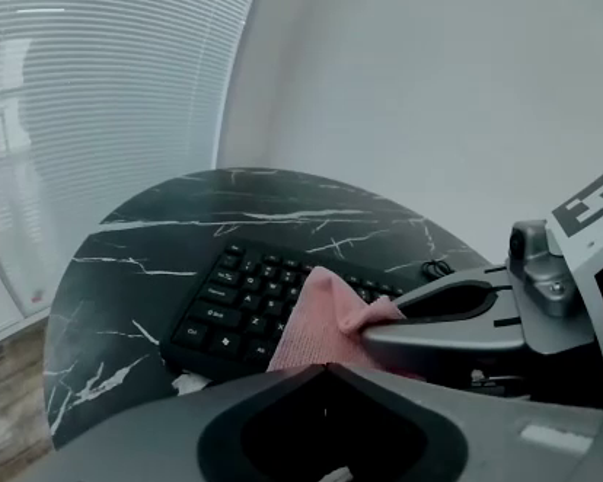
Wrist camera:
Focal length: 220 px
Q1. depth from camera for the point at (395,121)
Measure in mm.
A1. 799

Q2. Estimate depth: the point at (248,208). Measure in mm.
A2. 345

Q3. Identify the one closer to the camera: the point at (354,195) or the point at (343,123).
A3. point at (354,195)

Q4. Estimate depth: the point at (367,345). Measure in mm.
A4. 135

